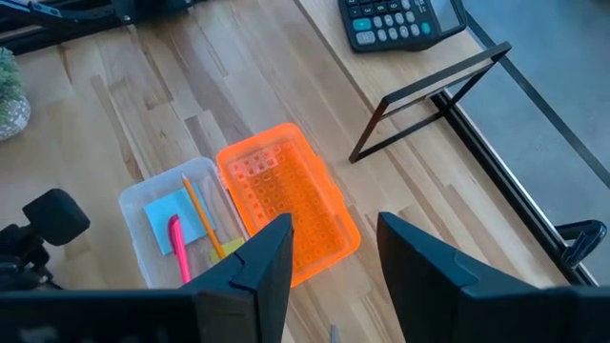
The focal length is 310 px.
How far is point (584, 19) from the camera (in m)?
2.003
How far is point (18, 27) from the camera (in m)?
0.505
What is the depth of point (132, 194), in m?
0.425
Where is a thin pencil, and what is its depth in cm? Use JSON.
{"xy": [185, 180], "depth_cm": 44.0}
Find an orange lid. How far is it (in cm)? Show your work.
Location: (274, 172)
Endpoints: (252, 137), (325, 267)
Size in the image = √((325 − 252)² + (267 − 137)²) = 149 px
True size ≈ 22.0 cm
Depth = focal length × true size ÷ size in the image = 310 × 22.0 ÷ 149 = 45.8 cm
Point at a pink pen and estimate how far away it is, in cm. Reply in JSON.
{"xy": [174, 229], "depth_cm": 41.7}
